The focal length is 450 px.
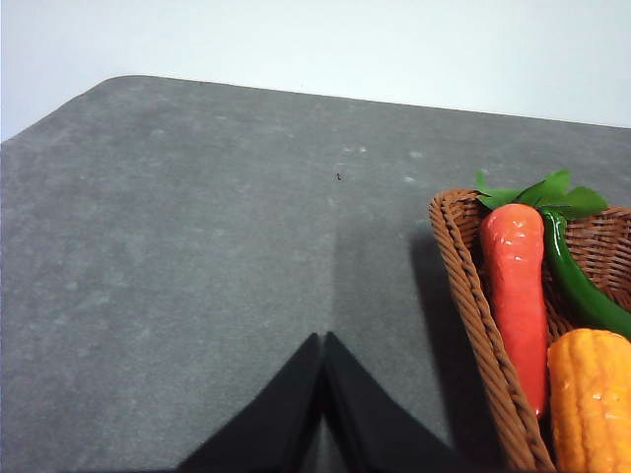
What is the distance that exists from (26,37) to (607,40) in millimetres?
872

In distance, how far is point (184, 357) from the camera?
0.263 metres

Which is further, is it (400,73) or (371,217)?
(400,73)

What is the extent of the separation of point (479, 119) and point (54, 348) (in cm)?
64.9

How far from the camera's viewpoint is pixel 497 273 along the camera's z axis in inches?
10.99

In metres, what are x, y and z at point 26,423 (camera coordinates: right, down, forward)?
(-0.148, 0.092, 0.219)

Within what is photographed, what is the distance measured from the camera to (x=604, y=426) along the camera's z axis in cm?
18.6

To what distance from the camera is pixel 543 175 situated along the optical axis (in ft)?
1.790

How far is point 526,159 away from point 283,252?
0.389m

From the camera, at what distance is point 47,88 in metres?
0.717

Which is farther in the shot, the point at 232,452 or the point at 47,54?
the point at 47,54

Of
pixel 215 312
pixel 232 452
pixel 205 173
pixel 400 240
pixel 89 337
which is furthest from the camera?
pixel 205 173

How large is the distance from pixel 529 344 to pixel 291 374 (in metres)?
0.193

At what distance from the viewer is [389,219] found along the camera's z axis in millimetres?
420

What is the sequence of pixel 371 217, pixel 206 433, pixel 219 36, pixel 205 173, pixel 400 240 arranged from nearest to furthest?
pixel 206 433 → pixel 400 240 → pixel 371 217 → pixel 205 173 → pixel 219 36

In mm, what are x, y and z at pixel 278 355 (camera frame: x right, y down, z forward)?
(-30, 72, 271)

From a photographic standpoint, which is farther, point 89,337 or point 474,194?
point 474,194

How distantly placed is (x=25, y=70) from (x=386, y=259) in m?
0.680

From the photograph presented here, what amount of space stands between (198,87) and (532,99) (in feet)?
1.742

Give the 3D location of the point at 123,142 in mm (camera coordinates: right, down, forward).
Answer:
(-223, -102, 491)

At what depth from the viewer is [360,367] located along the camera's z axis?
106 mm

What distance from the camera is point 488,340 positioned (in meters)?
0.214

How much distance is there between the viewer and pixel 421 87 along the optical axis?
0.717 meters
